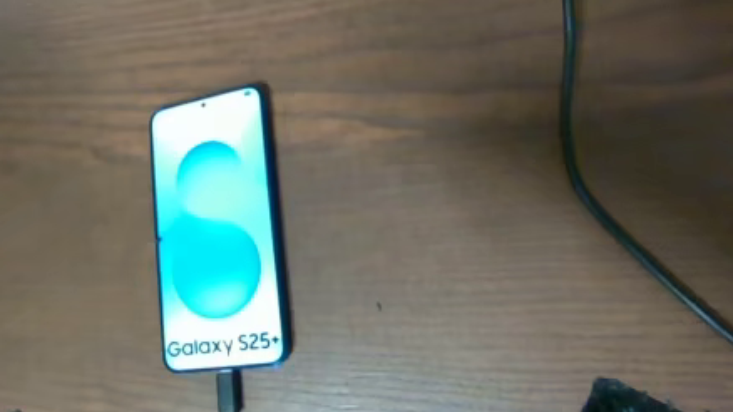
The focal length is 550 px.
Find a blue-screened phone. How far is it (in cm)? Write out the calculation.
Pixel: (221, 270)
Edge pixels: (207, 97), (228, 368)
Apparent size = sqrt((228 - 207)^2 + (368 - 97)^2) = 272 px
Physical size: about 15.5 cm
Depth = focal length * physical size / apparent size = 550 * 15.5 / 272 = 31.3 cm
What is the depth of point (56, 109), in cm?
36.4
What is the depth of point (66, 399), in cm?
33.3
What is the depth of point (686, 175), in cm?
24.1
